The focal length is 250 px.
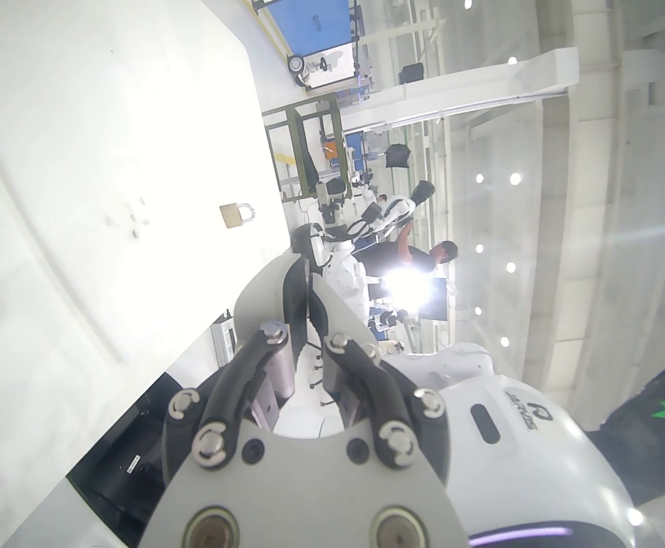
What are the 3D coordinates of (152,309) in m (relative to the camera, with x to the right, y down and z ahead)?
(-0.196, 0.040, 0.296)

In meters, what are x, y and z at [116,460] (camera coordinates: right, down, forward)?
(-0.460, 0.426, 0.534)

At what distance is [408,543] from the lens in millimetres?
43

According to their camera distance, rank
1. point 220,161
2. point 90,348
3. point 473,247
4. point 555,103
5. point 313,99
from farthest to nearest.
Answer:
1. point 473,247
2. point 555,103
3. point 313,99
4. point 220,161
5. point 90,348

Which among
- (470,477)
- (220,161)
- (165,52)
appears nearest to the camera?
(470,477)

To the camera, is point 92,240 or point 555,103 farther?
point 555,103

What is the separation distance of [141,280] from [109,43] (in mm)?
285

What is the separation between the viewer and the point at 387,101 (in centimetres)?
358.5

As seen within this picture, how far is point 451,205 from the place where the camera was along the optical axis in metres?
5.31

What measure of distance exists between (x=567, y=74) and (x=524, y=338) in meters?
4.16

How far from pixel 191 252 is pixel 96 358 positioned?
190mm

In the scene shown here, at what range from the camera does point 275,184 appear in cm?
78.1

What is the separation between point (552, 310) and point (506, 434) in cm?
521.9

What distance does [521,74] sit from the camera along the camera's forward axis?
2948 mm

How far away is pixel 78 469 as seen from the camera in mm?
456

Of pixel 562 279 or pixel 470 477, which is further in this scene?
pixel 562 279

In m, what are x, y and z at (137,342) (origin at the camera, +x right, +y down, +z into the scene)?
(-0.198, 0.074, 0.271)

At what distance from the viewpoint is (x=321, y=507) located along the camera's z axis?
49 mm

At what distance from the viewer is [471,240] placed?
5250 mm

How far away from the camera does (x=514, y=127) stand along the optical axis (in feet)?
12.67

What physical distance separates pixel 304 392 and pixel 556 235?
4.44m

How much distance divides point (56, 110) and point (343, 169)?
5.937 ft

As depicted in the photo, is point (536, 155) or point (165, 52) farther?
point (536, 155)
